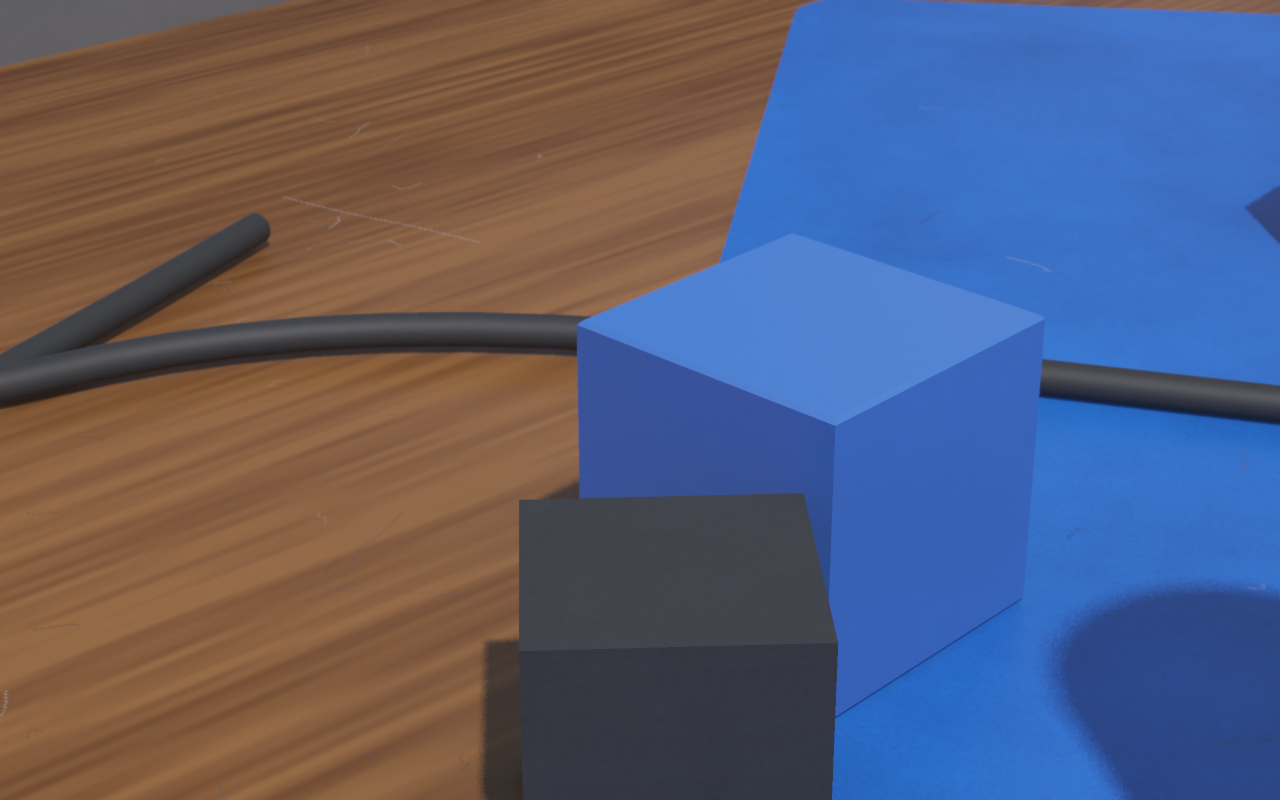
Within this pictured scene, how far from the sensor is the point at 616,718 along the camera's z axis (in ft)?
0.928

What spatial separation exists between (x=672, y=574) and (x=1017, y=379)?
0.074m

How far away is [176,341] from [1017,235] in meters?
0.181

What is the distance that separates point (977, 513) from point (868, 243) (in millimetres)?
160

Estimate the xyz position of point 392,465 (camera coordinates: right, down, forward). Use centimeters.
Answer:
(-4.3, 1.1, 40.7)

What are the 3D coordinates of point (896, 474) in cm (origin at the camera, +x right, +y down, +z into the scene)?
(3.6, 1.0, 32.5)

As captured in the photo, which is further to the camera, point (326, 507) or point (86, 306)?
point (86, 306)

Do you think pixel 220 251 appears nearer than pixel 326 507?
No

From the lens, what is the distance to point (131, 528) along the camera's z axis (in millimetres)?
387

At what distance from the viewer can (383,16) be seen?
0.654m

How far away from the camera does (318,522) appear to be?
1.276ft

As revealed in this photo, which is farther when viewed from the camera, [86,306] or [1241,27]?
[1241,27]

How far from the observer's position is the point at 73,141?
22.06 inches

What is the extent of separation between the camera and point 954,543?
342 millimetres

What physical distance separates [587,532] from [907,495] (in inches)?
2.01

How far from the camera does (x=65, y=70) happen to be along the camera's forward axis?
0.610m

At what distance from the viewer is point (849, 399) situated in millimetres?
316

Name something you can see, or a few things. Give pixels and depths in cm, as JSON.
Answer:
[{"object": "block", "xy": [834, 425], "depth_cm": 31.1}]
